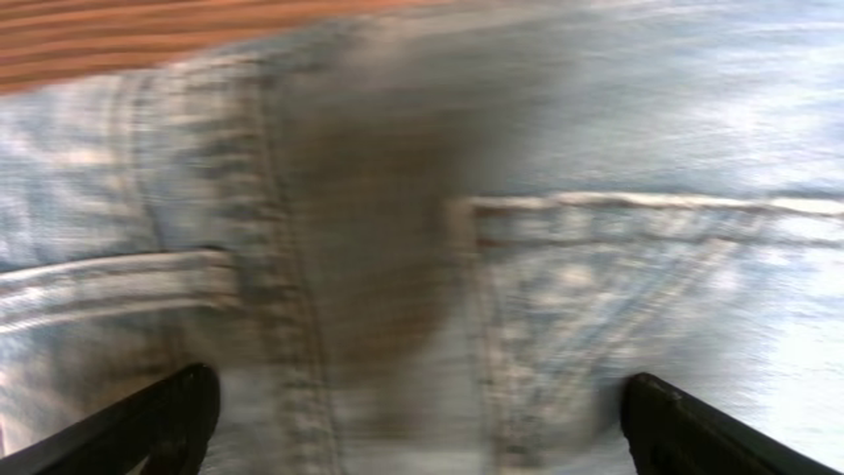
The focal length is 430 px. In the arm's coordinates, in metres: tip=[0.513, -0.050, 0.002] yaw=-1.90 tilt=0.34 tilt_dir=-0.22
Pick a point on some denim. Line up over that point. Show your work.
Denim: pixel (441, 213)
Going straight down, the gripper lands at: (421, 373)
Gap right in the image ≈ 0.004 m
Gap up in the image ≈ 0.039 m
Image right, in the arm's axes = (cos(yaw), sin(yaw)) = (cos(-1.90), sin(-1.90)) = (-0.323, -0.946)
Image up, in the arm's axes = (-sin(yaw), cos(yaw)) = (0.946, -0.323)
Move = gap right × image right + gap up × image up = 0.004 × (-0.323, -0.946) + 0.039 × (0.946, -0.323) = (0.036, -0.016) m
New position = tip + move = (0.513, -0.050) + (0.036, -0.016) = (0.549, -0.066) m
Distance to move = √(0.036² + (-0.016)²) = 0.039 m
Lined up already (within 0.02 m)? 0.039 ≥ 0.02, so no
